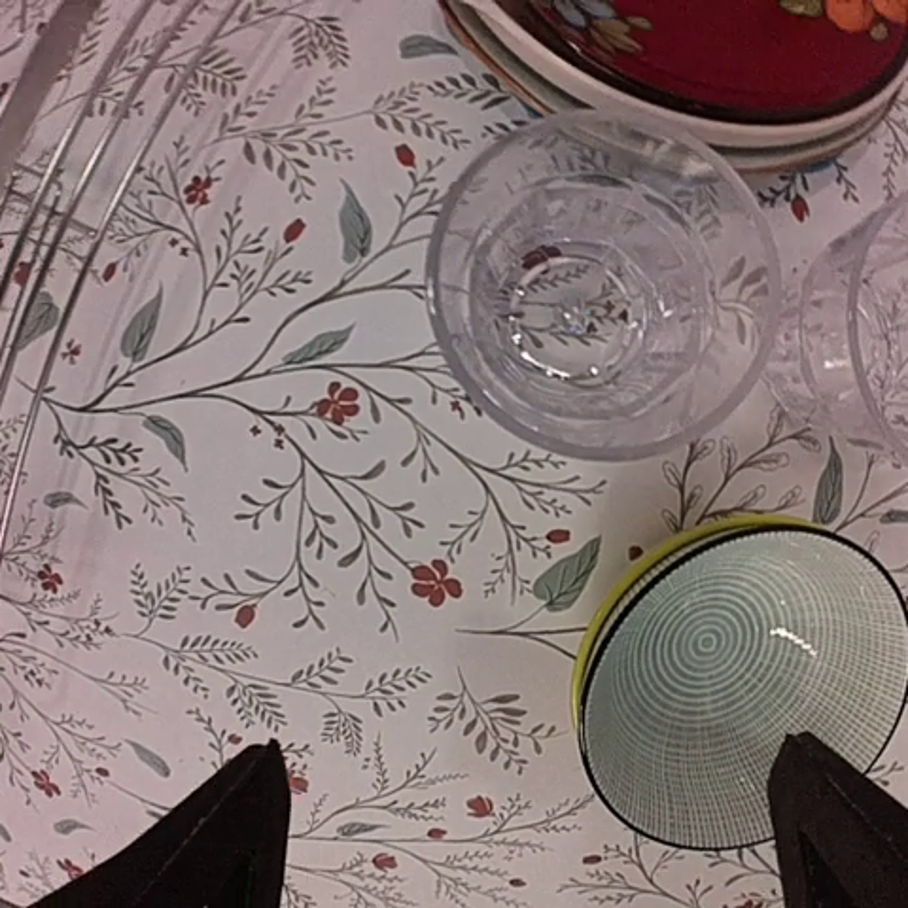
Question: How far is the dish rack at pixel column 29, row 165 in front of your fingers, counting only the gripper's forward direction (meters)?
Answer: 0.189 m

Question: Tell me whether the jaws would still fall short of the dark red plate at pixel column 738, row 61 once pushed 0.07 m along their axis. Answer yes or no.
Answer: Yes

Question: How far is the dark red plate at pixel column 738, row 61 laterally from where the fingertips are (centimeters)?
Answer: Right: 7.1 cm

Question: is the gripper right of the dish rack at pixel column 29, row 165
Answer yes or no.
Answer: Yes

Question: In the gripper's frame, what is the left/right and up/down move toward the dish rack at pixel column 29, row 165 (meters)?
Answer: Left: 0.225 m; up: 0.113 m

